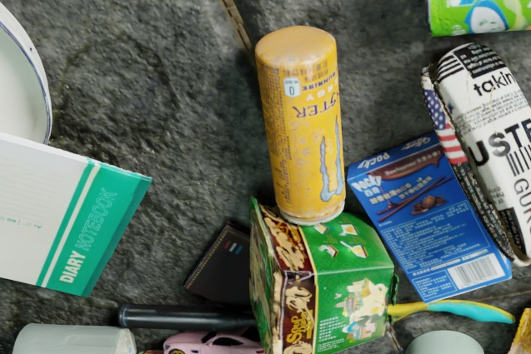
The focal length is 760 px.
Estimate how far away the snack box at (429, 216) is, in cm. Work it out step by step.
Edges: (389, 149), (471, 291)
Actual size across the line of sight ≈ 14.0 cm
Size in the image = √((471 - 389)² + (291 - 149)²) = 164 px
Distance from the camera = focal length × actual size / size in the image = 760 × 14.0 / 164 = 64.9 cm
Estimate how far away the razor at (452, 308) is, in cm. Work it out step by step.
Edges: (387, 311), (511, 314)
Actual size across the line of sight ≈ 11.8 cm
Size in the image = √((511 - 387)² + (314 - 311)²) = 124 px
Distance from the camera = focal length × actual size / size in the image = 760 × 11.8 / 124 = 72.3 cm
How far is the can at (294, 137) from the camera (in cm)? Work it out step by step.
Edges: (292, 25), (319, 223)
Actual size across the line of sight ≈ 15.2 cm
Size in the image = √((319 - 292)² + (223 - 25)²) = 200 px
Distance from the camera = focal length × actual size / size in the image = 760 × 15.2 / 200 = 57.8 cm
